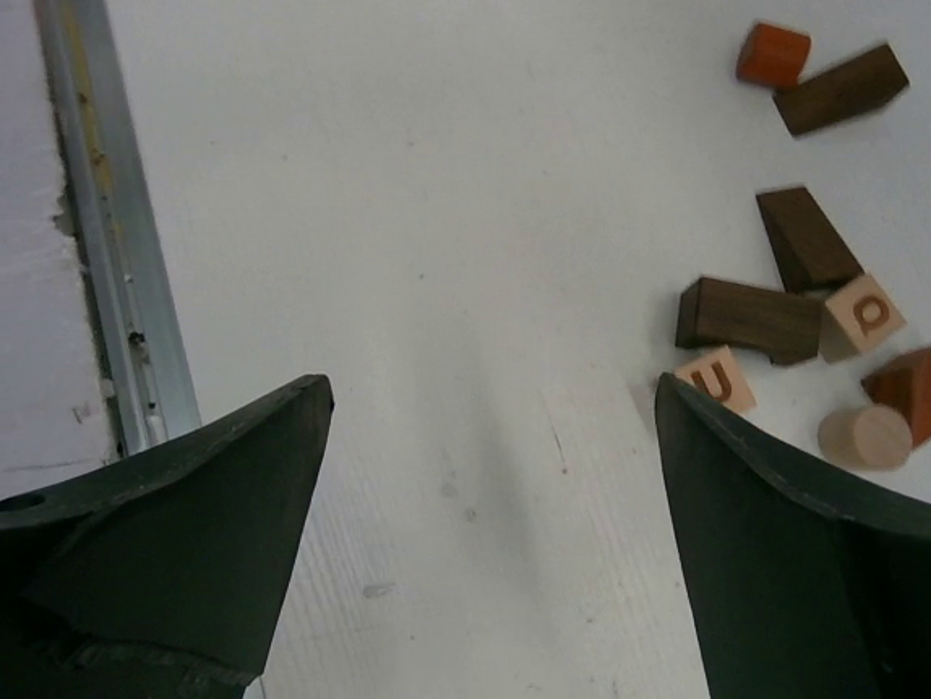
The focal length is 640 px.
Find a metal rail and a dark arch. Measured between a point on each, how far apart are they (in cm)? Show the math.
Metal rail: at (98, 244), depth ~ 31.7 cm
Dark arch: at (750, 318), depth ~ 29.4 cm
Gap in the image plane ~ 32.2 cm
Depth gap = 31.7 - 29.4 = 2.3 cm
Straight-line distance = sqrt(gap in the image plane**2 + depth gap**2) = sqrt(32.2**2 + 2.3**2) = 32.3 cm
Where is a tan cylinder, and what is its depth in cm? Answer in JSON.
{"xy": [863, 437], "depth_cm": 28.5}
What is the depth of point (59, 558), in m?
0.062
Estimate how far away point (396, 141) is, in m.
0.335
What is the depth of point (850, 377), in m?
0.322
